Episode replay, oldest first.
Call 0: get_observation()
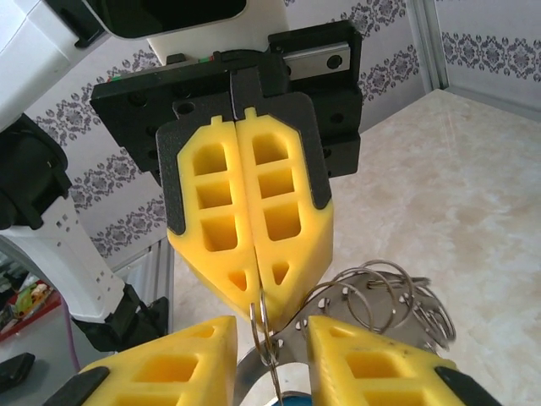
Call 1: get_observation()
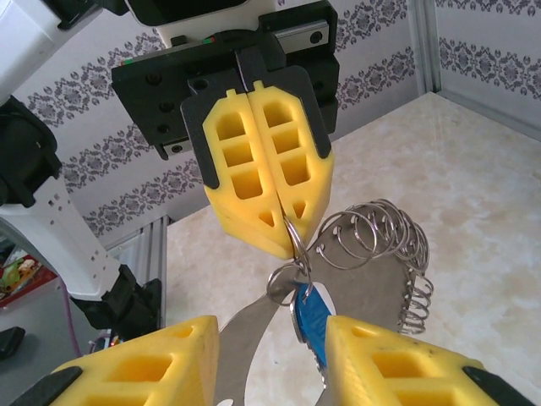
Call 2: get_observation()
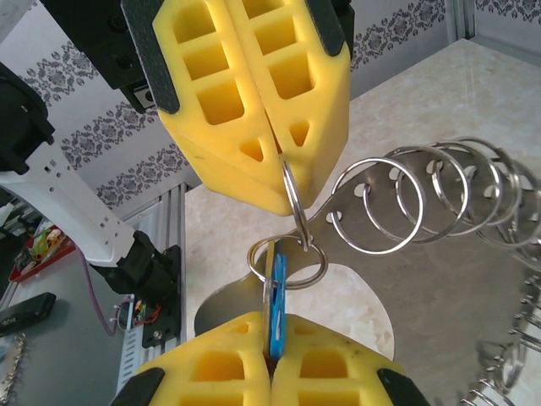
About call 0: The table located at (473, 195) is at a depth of 48.8 centimeters.
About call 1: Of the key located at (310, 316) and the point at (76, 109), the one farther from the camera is the point at (76, 109).
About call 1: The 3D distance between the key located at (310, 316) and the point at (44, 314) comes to 84.2 centimeters.
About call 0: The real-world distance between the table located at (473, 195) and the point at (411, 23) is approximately 43.6 centimeters.
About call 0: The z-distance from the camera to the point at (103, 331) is 47.4 centimeters.
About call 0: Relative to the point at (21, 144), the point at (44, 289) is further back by 59.3 centimeters.
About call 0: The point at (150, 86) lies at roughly 11.9 centimeters from the camera.
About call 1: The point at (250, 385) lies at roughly 44.3 centimeters from the camera.
